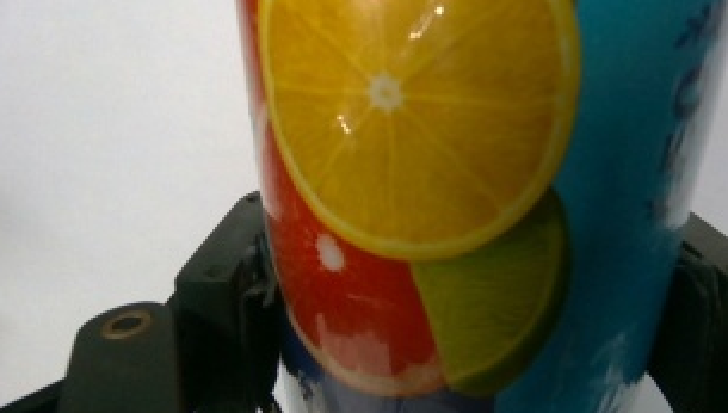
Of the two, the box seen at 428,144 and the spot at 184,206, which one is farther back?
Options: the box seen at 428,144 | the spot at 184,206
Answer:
the spot at 184,206
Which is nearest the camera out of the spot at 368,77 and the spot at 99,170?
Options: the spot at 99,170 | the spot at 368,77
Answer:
the spot at 368,77
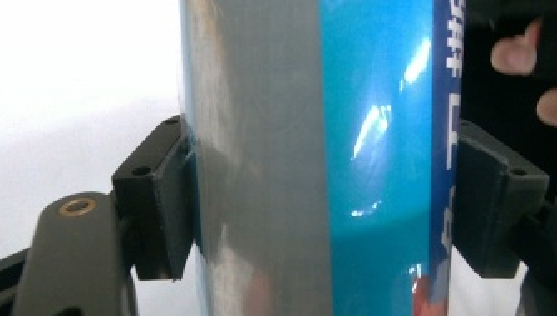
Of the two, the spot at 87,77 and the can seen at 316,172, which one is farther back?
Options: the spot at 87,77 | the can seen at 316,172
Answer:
the spot at 87,77
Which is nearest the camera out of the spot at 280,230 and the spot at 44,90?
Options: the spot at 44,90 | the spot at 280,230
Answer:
the spot at 280,230
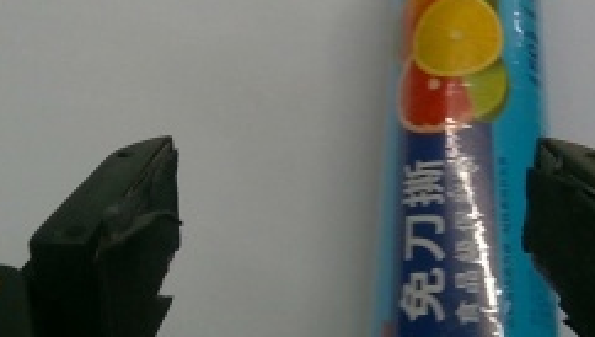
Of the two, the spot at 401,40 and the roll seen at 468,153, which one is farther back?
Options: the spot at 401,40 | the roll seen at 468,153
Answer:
the spot at 401,40
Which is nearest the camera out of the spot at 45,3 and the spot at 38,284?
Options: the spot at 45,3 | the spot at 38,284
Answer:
the spot at 38,284
